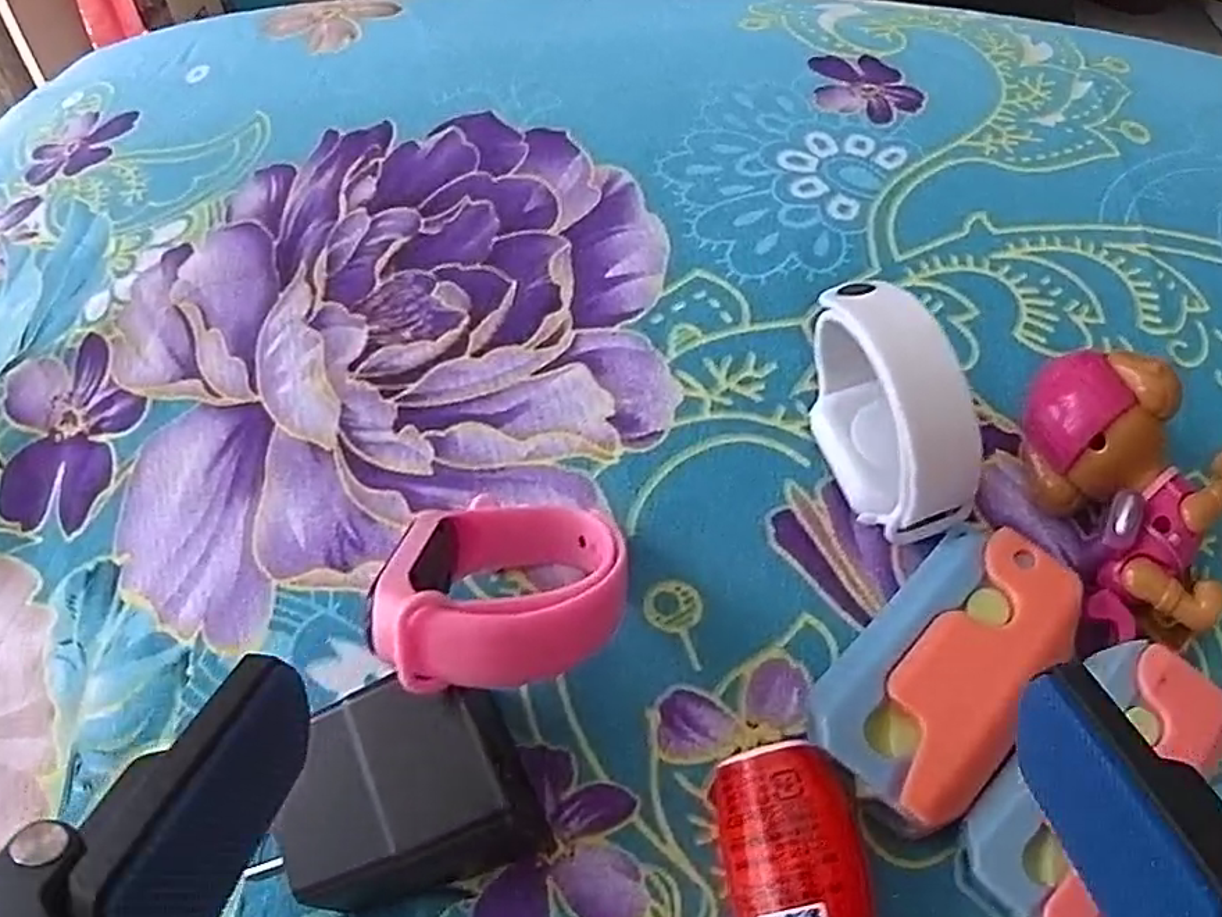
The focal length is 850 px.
<question>In the real world, how wide is the pink watch? Tell me briefly.</question>
<answer>Edge to edge, the pink watch spans 5 cm.</answer>
<question>Farther one, the flowered blanket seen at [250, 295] or the black plug adapter? Answer in a sentence.</question>
<answer>Of the flowered blanket and the black plug adapter, the one farther from the camera is the flowered blanket.</answer>
<question>What's the depth of the pink watch in this frame? Answer in a sentence.</question>
<answer>Measured from the camera, the pink watch is 15 cm away.</answer>
